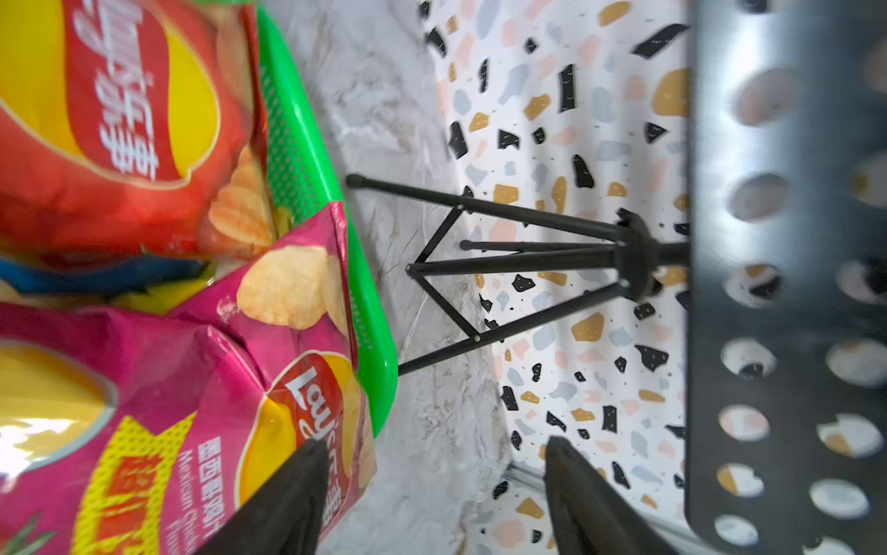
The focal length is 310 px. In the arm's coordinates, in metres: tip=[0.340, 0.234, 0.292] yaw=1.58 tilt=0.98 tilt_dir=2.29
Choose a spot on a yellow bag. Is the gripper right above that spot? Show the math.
Yellow bag: pixel (158, 297)
Spot straight below the gripper: (304, 399)
Offset right in the image ≈ -0.044 m
Offset up in the image ≈ 0.047 m
Image right, in the arm's axes = (cos(yaw), sin(yaw)) = (cos(1.58), sin(1.58)) = (-0.009, 1.000)
Image up, in the arm's axes = (-sin(yaw), cos(yaw)) = (-1.000, -0.009)
Move = offset right × image right + offset up × image up = -0.044 × (-0.009, 1.000) + 0.047 × (-1.000, -0.009) = (-0.047, -0.044) m
Target = tip + move = (0.340, 0.234) + (-0.047, -0.044) = (0.293, 0.190) m
Distance to move = √((-0.047)² + (-0.044)²) = 0.064 m
Lined up (within 0.02 m)? 0.064 ≥ 0.02, so no
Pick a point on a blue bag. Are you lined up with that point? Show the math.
Blue bag: pixel (95, 280)
Spot straight below the gripper: (304, 399)
Offset right in the image ≈ -0.072 m
Offset up in the image ≈ 0.056 m
Image right, in the arm's axes = (cos(yaw), sin(yaw)) = (cos(1.58), sin(1.58)) = (-0.009, 1.000)
Image up, in the arm's axes = (-sin(yaw), cos(yaw)) = (-1.000, -0.009)
Move = offset right × image right + offset up × image up = -0.072 × (-0.009, 1.000) + 0.056 × (-1.000, -0.009) = (-0.055, -0.073) m
Target = tip + move = (0.340, 0.234) + (-0.055, -0.073) = (0.285, 0.161) m
Distance to move = √((-0.055)² + (-0.073)²) = 0.091 m
Lined up (within 0.02 m)? 0.091 ≥ 0.02, so no
